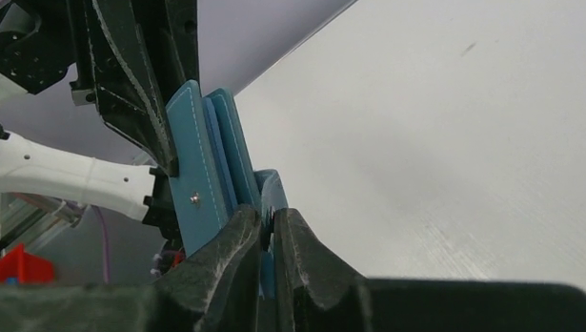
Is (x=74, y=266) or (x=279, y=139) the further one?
(x=74, y=266)

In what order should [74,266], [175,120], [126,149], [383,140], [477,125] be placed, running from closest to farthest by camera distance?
[175,120], [477,125], [383,140], [74,266], [126,149]

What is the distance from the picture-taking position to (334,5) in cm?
88.1

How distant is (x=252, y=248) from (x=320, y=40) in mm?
742

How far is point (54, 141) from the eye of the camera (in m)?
0.77

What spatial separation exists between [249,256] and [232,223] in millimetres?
18

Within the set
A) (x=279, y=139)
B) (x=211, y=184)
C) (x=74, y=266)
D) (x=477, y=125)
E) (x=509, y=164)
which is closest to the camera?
(x=211, y=184)

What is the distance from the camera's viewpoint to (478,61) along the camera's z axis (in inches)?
24.30

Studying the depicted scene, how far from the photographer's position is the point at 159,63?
23.4 centimetres

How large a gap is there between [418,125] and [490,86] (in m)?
0.11

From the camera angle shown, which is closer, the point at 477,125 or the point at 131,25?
the point at 131,25

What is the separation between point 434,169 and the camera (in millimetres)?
561

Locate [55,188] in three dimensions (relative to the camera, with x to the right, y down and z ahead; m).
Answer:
(-0.299, 0.028, 0.503)

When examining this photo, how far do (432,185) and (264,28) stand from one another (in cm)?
48.3

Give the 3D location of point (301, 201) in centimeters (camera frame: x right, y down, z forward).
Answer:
(1.3, 5.4, 63.0)

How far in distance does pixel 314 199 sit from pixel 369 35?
329 mm

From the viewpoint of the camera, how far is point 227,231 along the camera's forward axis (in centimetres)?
11.1

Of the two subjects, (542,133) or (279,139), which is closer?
(542,133)

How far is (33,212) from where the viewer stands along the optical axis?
3.068 ft

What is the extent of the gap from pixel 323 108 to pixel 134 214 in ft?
1.15

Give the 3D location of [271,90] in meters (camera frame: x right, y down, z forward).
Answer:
(-0.043, -0.146, 0.789)

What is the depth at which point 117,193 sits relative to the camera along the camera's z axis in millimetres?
530

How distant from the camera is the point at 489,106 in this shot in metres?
0.57
